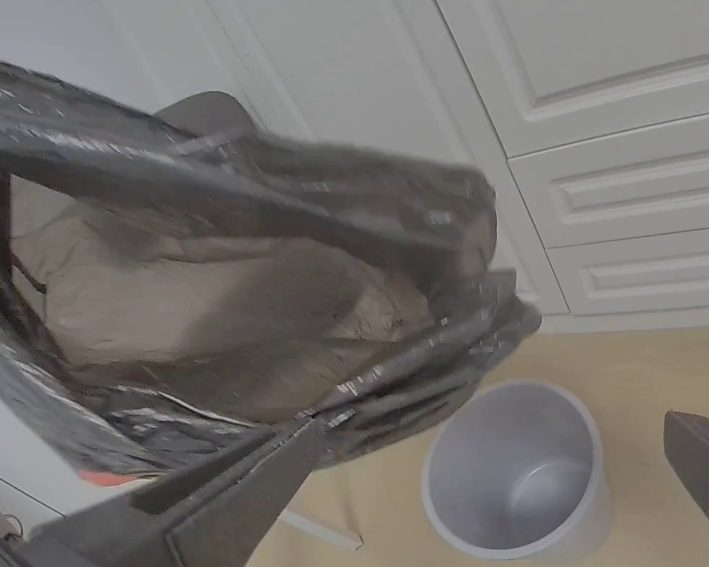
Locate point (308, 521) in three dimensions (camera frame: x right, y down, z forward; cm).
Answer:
(-10.3, 41.3, 62.6)

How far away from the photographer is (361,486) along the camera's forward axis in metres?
0.796

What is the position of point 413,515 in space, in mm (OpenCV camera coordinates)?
(87, 449, 669)

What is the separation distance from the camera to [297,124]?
0.690 meters

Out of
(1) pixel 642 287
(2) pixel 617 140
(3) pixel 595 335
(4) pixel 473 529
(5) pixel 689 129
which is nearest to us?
(5) pixel 689 129

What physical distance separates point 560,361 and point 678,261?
0.330m

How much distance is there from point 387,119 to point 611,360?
61.7cm

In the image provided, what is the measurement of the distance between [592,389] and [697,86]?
0.555 metres

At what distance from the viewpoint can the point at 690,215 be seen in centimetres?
37.5

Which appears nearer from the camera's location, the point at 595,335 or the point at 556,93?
the point at 556,93

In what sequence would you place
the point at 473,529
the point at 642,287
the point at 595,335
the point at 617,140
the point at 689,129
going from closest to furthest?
1. the point at 689,129
2. the point at 617,140
3. the point at 473,529
4. the point at 642,287
5. the point at 595,335

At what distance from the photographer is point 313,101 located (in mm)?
626

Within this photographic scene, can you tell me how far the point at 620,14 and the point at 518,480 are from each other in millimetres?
710

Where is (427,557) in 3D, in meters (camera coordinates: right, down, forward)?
(0.095, 0.492, 0.591)

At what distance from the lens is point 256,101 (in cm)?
70.6

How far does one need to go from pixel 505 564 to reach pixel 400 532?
0.217 meters

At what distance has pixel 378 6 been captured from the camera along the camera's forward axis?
435 millimetres

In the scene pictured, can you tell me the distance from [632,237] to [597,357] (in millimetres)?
290

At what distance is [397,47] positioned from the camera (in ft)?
1.525

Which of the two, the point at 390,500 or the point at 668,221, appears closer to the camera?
the point at 668,221

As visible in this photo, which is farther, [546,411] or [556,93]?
[546,411]

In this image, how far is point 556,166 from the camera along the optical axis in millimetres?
455

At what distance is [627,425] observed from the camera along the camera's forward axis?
1.662ft
